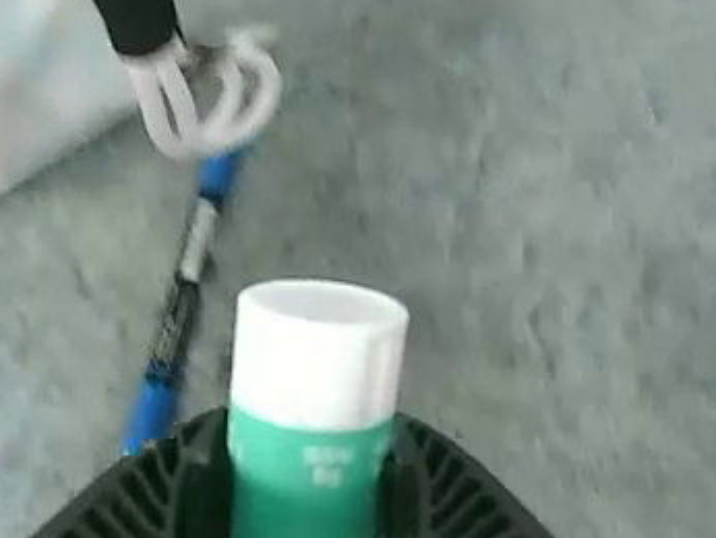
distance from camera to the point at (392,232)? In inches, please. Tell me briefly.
It's roughly 13.4 inches from the lens.
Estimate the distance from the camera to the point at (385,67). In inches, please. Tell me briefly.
14.1 inches.
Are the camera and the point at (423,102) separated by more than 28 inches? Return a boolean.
false
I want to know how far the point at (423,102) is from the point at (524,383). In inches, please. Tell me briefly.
About 4.4 inches apart.
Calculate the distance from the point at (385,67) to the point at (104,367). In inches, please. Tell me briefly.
Around 6.2 inches, point to point.
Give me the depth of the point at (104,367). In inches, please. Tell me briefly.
Depth: 14.1 inches.
